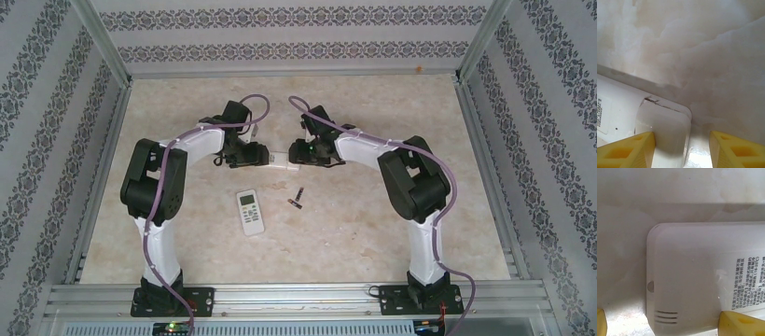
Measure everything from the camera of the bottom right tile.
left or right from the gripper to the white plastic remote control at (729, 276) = right
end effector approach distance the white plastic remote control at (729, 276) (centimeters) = 0.6
